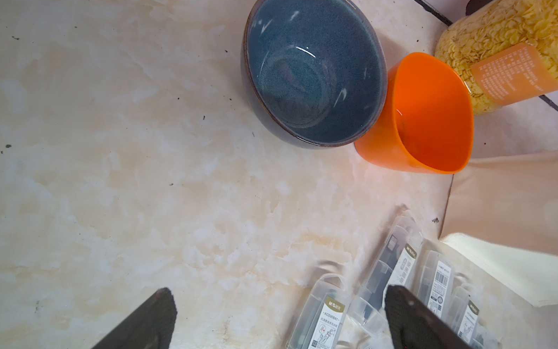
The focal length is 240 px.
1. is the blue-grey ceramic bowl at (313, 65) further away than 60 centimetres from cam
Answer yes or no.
no
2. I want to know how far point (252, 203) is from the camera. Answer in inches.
9.2 inches
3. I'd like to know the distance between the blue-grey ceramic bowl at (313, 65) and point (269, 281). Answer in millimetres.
218 millimetres
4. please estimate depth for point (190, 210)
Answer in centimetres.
21.2 centimetres
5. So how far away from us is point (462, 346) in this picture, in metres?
0.066 metres
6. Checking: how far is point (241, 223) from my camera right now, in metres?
0.228 metres
